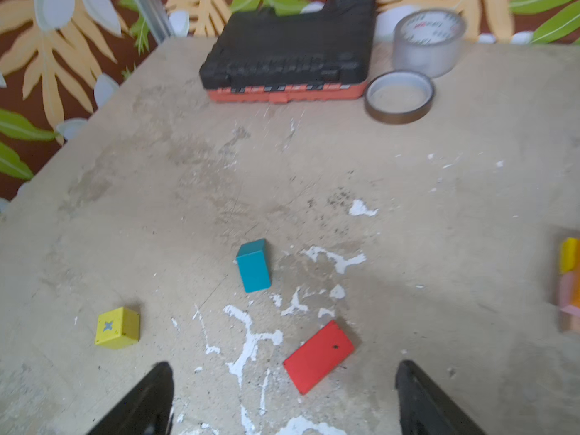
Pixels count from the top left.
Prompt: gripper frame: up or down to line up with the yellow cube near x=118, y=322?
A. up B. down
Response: B

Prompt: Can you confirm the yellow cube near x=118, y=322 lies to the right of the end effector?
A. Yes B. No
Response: B

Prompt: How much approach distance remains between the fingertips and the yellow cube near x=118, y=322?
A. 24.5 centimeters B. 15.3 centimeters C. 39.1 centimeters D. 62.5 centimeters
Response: B

